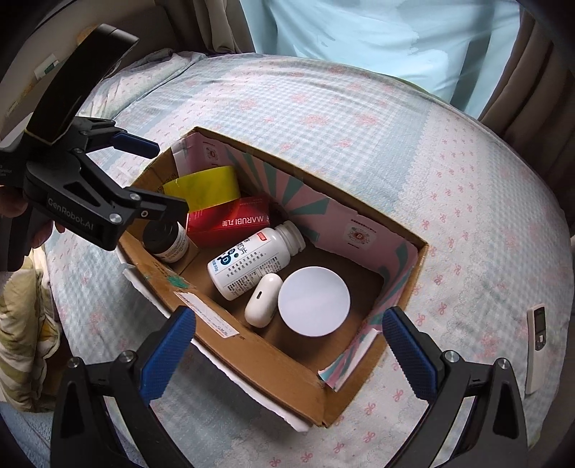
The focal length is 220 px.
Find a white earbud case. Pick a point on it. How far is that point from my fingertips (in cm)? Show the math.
Where the fingertips would meet: pixel (290, 303), depth ≈ 12.9 cm
White earbud case: pixel (262, 298), depth ≈ 20.9 cm
Forward = object depth - fingertip depth = 20.9 - 12.9 = 8.0 cm
Right of the fingertips ≈ -2.6 cm
Down from the fingertips ≈ 1.8 cm
Total distance = √(forward² + right² + down²) = √(8.0² + (-2.6)² + 1.8²) = 8.6 cm
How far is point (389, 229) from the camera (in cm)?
17.8
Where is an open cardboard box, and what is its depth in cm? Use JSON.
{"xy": [273, 356], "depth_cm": 18.3}
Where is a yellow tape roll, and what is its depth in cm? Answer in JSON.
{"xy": [205, 187], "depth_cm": 22.6}
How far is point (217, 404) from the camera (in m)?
0.186
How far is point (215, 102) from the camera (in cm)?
44.6
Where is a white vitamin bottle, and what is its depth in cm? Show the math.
Position in the image: (251, 262)
Opposite edges: (215, 284), (299, 232)
Size in pixels = √((299 - 215)² + (284 - 232)²) = 99 px
Physical size ≈ 10.9 cm
Depth = focal length · physical size / size in pixels = 220 · 10.9 / 99 = 24.2 cm
